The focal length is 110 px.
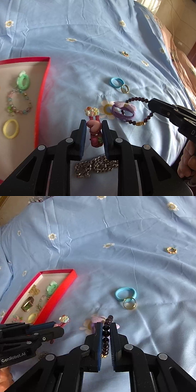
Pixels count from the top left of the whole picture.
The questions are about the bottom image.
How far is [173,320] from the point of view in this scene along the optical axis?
13.8 cm

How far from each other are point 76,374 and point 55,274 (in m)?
0.389

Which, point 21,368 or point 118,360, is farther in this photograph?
point 21,368

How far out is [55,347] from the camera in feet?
0.608

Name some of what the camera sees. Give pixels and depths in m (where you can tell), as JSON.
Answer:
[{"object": "blue flowered bedsheet", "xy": [166, 284], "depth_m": 0.179}, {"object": "blue hair tie", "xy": [125, 294]}, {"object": "metal ring", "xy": [129, 305]}, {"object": "dark purple bead bracelet", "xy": [106, 337]}, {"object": "small gold ring", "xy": [171, 250]}]

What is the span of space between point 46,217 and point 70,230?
0.609 ft

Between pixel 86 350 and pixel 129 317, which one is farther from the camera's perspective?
pixel 129 317

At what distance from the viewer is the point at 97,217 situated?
431 mm

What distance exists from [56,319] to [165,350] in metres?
0.222

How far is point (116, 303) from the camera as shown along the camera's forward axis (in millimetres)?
211

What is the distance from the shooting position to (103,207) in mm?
406

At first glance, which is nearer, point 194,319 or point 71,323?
point 194,319

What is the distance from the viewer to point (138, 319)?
0.549 feet

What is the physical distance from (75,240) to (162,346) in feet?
1.726

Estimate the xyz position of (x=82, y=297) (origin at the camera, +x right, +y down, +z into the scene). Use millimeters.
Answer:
(-35, 7, 261)

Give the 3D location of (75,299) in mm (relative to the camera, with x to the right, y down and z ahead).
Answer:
(-54, 12, 266)

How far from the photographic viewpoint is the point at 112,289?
0.240m

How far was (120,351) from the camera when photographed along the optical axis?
0.072 meters
